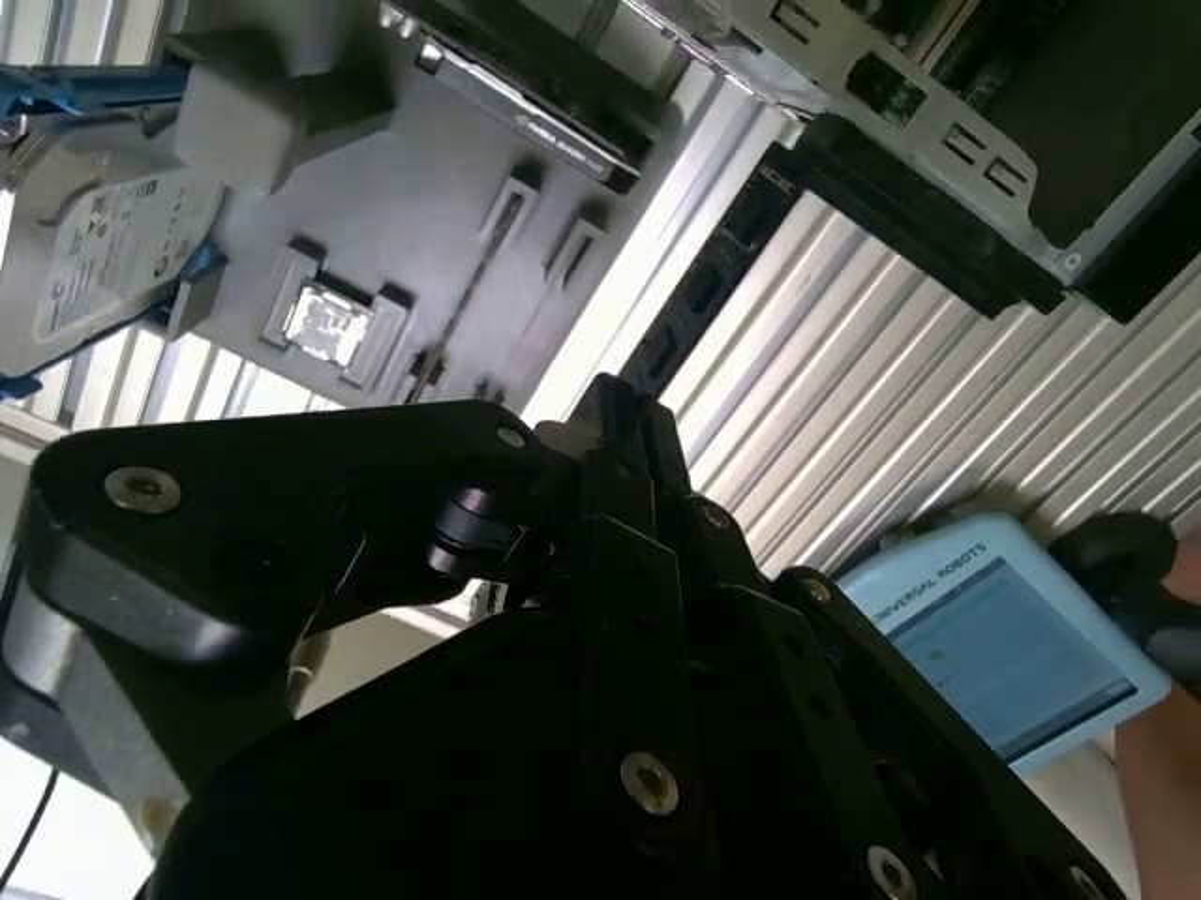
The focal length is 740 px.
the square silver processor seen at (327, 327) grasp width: 4 centimetres.
